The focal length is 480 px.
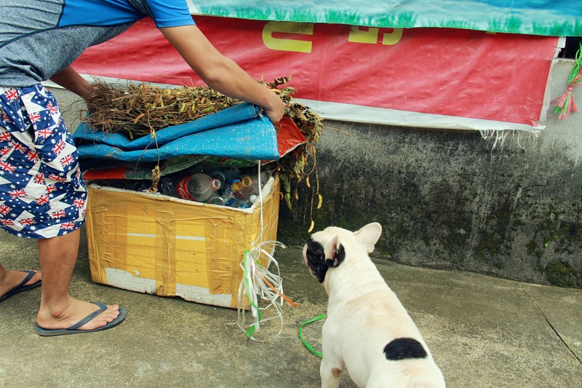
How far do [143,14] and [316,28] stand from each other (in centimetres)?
128

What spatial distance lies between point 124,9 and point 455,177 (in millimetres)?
2310

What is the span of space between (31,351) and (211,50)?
1.72m

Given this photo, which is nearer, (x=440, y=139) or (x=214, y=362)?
(x=214, y=362)

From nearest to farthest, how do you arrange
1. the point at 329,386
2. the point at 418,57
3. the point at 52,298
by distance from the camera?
the point at 329,386
the point at 52,298
the point at 418,57

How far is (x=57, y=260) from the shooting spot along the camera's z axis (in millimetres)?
2369

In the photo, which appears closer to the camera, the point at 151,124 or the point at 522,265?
the point at 151,124

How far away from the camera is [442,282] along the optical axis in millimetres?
3303

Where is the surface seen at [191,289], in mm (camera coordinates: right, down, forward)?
(-586, 562, 2809)

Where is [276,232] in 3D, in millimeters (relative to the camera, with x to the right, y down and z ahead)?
(-106, 274, 3383)

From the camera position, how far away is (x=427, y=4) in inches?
114

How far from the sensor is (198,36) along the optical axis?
6.95 feet

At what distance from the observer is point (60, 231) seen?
2.33 meters

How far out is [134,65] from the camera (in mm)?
3400

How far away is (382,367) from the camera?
5.54 feet

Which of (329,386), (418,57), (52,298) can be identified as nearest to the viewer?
(329,386)

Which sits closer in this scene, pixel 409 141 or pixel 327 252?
pixel 327 252

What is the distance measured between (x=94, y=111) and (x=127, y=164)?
389mm

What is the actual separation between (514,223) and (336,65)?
164 centimetres

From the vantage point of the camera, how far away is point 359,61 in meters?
3.15

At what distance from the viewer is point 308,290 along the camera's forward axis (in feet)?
10.1

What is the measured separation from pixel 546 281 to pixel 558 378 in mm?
1046

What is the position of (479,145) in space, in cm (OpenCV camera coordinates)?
(127, -32, 320)
